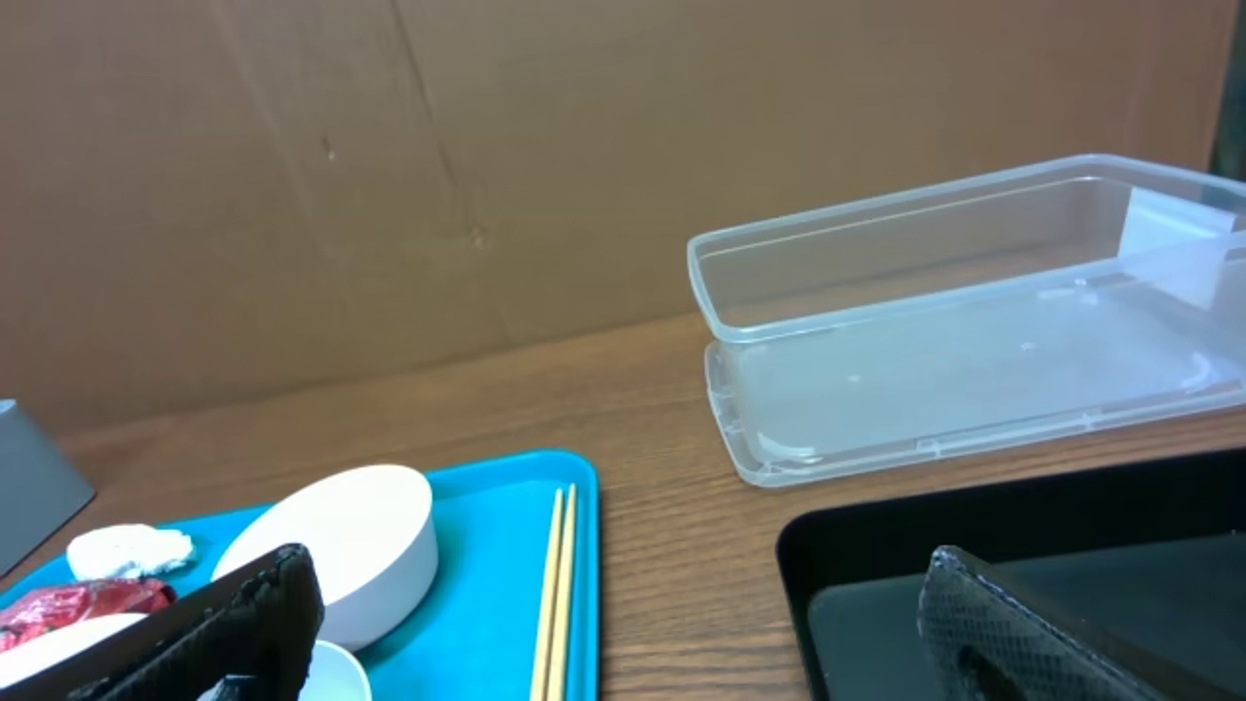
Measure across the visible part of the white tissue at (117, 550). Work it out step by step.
Real span ≈ 8.7 cm
Opposite edges: (66, 553), (193, 548)
Span in pixels = √((193 - 66)² + (553 - 548)²) = 127 px
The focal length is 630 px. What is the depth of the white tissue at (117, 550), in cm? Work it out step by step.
Depth = focal length · real span / span in pixels = 630 · 8.7 / 127 = 43.2 cm
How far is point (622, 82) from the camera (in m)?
0.542
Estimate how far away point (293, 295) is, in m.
0.630
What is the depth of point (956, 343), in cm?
34.5
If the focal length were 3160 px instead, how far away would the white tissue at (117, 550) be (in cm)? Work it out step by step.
Depth = focal length · real span / span in pixels = 3160 · 8.7 / 127 = 216.5 cm
